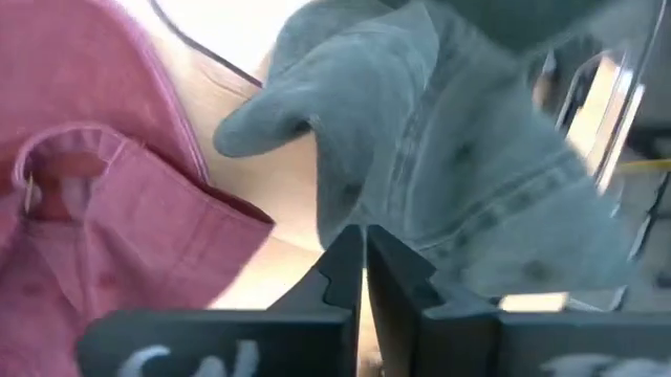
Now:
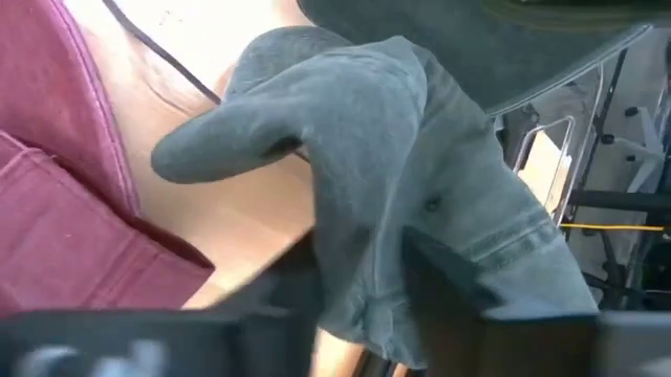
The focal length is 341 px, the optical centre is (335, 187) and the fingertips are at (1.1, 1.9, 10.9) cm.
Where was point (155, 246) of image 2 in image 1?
[226, 207]
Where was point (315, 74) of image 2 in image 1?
[329, 59]
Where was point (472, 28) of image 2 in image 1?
out of view
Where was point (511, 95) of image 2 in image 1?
[552, 33]
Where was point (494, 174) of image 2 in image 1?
[521, 120]
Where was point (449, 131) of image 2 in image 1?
[476, 83]
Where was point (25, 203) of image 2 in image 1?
[131, 181]
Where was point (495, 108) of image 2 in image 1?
[536, 48]
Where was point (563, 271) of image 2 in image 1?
[589, 205]
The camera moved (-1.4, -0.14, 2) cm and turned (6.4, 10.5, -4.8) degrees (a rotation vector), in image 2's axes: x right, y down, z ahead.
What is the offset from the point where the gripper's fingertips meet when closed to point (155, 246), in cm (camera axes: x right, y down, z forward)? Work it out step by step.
In image 1: (226, 207)
Lens distortion: small
Corrected for the turn = (226, 207) rotated by (-6.4, -10.5, 4.8) degrees = (147, 236)
Shift in y = 236 - 246 = -10 px
Pixels from centre = 236 - 187 = 49 px
Depth = (focal length * move down - pixels from centre * move ahead) / shift = (341 * (-0.14) - 49 * 2) / (-10) = (-47.74 - 98) / (-10) = -145.74 / (-10) = 14.6 cm
Right of the camera = (x - centre x) * depth / focal length = (155 - 335) * 14.6 / 341 = -7.7 cm
Down from the camera = (y - centre y) * depth / focal length = (246 - 187) * 14.6 / 341 = 2.5 cm
From the fingertips = (right, down, depth) - fingertips = (-7.7, 2.5, 14.6) - (1.1, 1.9, 10.9) = (-8.8, 0.6, 3.7) cm
Would the fingertips close on that exact spot? no
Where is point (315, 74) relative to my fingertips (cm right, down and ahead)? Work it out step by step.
In image 1: (329, 59)
Lens distortion: small
Corrected for the turn = (329, 59) rotated by (-6.4, -10.5, 4.8) degrees = (276, 96)
Shift in x = 276 - 315 = -39 px
Pixels from centre = 276 - 335 = -59 px
Depth = (focal length * move right - pixels from centre * move ahead) / shift = (341 * (-1.4) - (-59) * 2) / (-39) = (-477.4 - (-118)) / (-39) = -359.4 / (-39) = 9.2 cm
Right of the camera = (x - centre x) * depth / focal length = (315 - 335) * 9.2 / 341 = -0.5 cm
Down from the camera = (y - centre y) * depth / focal length = (74 - 187) * 9.2 / 341 = -3.0 cm
From the fingertips = (right, down, depth) - fingertips = (-0.5, -3.0, 9.2) - (1.1, 1.9, 10.9) = (-1.6, -4.9, -1.7) cm
Would the fingertips close on that exact spot? no
